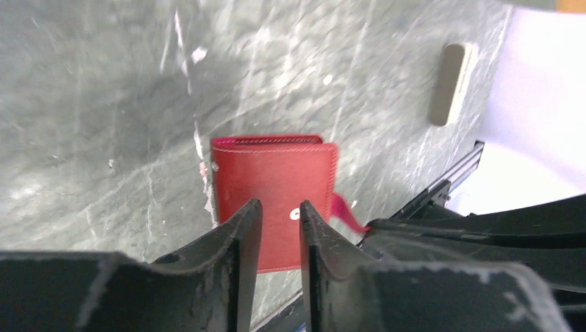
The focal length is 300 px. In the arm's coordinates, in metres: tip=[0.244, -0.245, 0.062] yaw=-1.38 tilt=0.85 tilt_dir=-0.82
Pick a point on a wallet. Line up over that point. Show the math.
Wallet: at (275, 169)
Going straight down, the gripper lands at: (221, 166)
Gap right in the image ≈ 0.025 m
Gap up in the image ≈ -0.002 m
Image right, in the arm's axes = (cos(yaw), sin(yaw)) = (cos(-1.38), sin(-1.38)) = (0.190, -0.982)
Image up, in the arm's axes = (-sin(yaw), cos(yaw)) = (0.982, 0.190)
Move = gap right * image right + gap up * image up = 0.025 * (0.190, -0.982) + (-0.002) * (0.982, 0.190) = (0.003, -0.025) m
Target = tip + move = (0.244, -0.245) + (0.003, -0.025) = (0.247, -0.270) m
Length of the move = sqrt(0.003^2 + (-0.025)^2) = 0.025 m
Already lined up (within 0.02 m)? 0.025 >= 0.02, so no
